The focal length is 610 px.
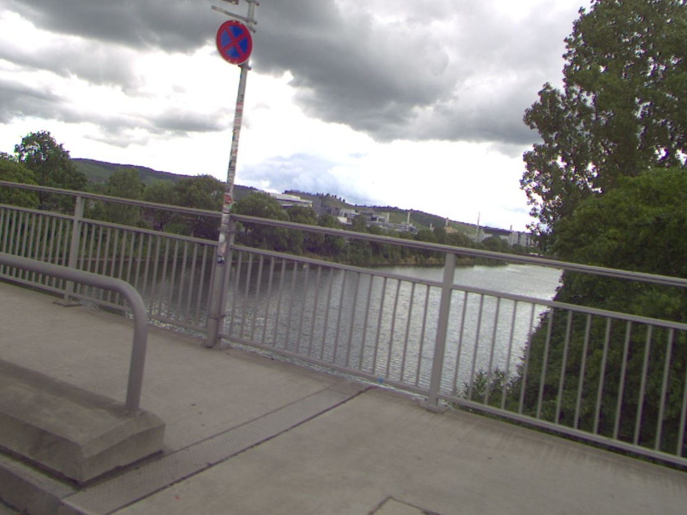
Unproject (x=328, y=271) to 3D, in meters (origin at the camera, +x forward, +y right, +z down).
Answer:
(5.61, -0.15, 0.12)

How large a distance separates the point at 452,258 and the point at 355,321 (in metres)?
0.99

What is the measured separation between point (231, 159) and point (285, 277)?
1241 mm

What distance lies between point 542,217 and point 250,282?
116ft

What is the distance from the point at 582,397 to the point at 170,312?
985cm

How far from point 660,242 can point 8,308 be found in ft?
39.5

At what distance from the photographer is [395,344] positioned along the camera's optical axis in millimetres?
5186

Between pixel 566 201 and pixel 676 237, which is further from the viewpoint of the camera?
pixel 566 201

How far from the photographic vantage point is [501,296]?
4917 mm

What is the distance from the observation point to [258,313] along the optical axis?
232 inches

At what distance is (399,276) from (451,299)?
0.54 metres

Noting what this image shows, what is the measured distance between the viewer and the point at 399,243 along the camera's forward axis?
524 cm

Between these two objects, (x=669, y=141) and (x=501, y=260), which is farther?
(x=669, y=141)

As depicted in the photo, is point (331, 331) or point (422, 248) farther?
point (331, 331)

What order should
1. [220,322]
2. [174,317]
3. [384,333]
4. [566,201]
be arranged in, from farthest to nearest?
[566,201] → [174,317] → [220,322] → [384,333]

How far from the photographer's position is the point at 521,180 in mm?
38043

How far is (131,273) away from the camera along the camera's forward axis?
659 cm

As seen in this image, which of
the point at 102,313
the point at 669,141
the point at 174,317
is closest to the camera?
the point at 174,317

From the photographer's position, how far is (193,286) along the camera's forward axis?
20.3ft

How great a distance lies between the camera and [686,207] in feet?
41.2

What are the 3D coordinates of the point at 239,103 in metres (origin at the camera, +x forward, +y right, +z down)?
(5.67, -1.00, -1.41)

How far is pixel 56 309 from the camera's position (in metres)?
6.86

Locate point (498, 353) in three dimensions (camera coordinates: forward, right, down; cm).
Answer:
(490, 120, 72)
